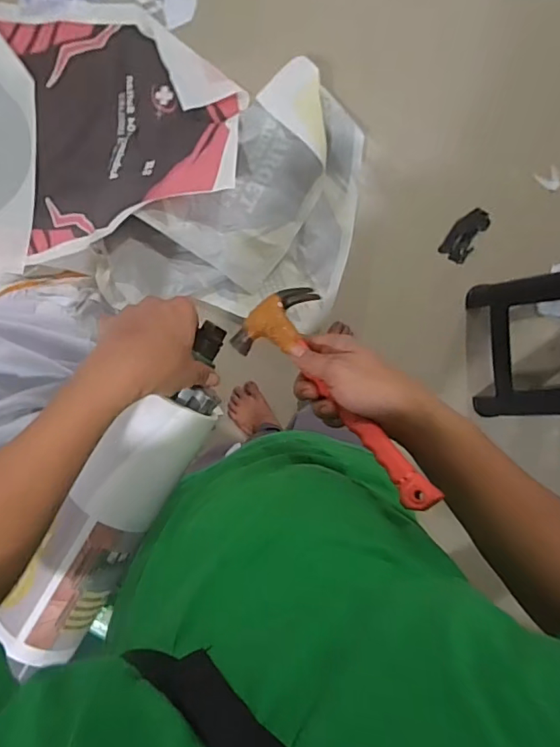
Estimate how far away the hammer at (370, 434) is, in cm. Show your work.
Edges: (248, 315), (443, 496)
Real size parallel to the image plane ≈ 24.6 cm
Apparent size = √((443 − 248)² + (496 − 315)²) = 266 px
Focal length ≈ 500 px
Depth = focal length × real size / apparent size = 500 × 24.6 / 266 = 46.2 cm
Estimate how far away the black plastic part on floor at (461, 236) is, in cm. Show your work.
Edges: (483, 209), (448, 259)
Real size parallel to the image plane ≈ 17.1 cm
Apparent size = √((483 − 448)² + (259 − 209)²) = 61 px
Depth = focal length × real size / apparent size = 500 × 17.1 / 61 = 140.2 cm
